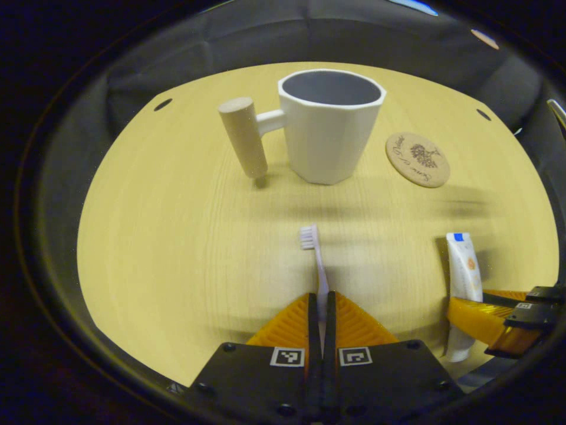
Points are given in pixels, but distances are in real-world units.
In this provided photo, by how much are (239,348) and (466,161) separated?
0.371m

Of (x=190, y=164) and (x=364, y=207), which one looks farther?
(x=190, y=164)

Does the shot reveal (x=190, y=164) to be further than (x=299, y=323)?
Yes

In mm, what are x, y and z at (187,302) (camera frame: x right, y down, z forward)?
(-107, 104, 157)

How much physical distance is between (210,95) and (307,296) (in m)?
0.433

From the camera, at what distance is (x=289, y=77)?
11.8cm

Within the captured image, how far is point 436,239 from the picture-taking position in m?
0.150

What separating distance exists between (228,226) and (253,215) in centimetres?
2.9

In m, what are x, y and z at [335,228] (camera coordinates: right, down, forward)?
(0.050, 0.017, 0.171)

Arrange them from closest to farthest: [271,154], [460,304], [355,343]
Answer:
[355,343], [460,304], [271,154]

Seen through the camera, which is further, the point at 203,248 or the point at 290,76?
the point at 203,248

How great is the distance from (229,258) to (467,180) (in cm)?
33.0

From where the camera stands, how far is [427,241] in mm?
151

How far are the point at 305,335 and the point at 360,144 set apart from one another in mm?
165

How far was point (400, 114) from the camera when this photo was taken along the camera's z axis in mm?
224

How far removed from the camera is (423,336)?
4.41 inches

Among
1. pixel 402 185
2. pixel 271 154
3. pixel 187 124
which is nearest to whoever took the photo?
pixel 402 185

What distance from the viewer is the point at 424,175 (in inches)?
6.94

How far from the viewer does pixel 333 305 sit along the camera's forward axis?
0.116m

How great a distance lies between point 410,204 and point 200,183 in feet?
0.793

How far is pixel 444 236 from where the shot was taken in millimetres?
149

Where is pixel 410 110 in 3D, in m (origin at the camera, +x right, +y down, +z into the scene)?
(0.217, -0.216, 0.229)

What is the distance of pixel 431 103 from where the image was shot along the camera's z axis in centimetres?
23.7
